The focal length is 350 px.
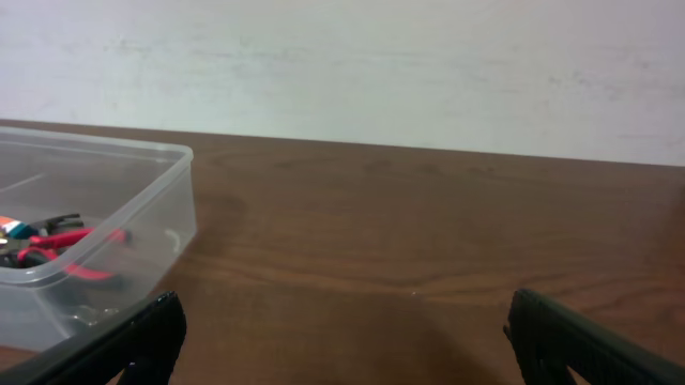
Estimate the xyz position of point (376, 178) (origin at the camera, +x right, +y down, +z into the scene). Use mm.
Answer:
(54, -19, 506)

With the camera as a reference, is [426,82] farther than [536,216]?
Yes

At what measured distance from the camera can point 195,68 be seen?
1.857 ft

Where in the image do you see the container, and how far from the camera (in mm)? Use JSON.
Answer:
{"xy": [162, 229], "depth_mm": 304}

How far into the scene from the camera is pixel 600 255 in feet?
1.225

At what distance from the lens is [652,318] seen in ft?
0.994

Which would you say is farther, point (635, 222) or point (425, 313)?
point (635, 222)

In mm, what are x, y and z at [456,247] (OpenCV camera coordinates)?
(128, 62, 378)

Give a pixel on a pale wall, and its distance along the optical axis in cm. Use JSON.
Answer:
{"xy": [428, 64], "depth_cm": 52.9}

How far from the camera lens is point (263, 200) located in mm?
445

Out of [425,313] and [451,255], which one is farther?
[451,255]

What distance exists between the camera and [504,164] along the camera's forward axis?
1.835 feet

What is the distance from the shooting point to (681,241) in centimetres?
40.0

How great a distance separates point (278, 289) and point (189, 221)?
122mm

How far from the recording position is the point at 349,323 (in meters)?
0.290

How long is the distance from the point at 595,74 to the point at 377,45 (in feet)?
1.080

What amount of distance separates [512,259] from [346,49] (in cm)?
37.3

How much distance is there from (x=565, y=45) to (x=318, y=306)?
0.505 meters

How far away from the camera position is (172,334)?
91 mm
